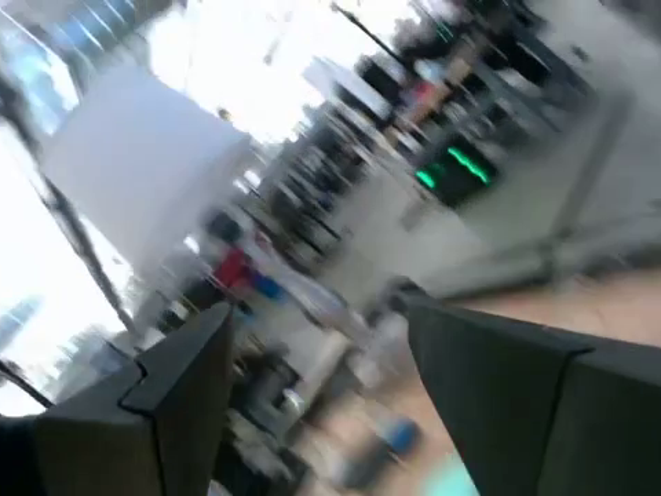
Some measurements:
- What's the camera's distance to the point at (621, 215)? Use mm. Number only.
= 2068
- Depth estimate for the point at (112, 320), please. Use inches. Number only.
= 159.7
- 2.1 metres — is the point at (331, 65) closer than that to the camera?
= No.
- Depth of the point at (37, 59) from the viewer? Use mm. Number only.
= 2893
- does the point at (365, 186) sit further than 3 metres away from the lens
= Yes.
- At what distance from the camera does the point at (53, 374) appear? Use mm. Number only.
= 3944
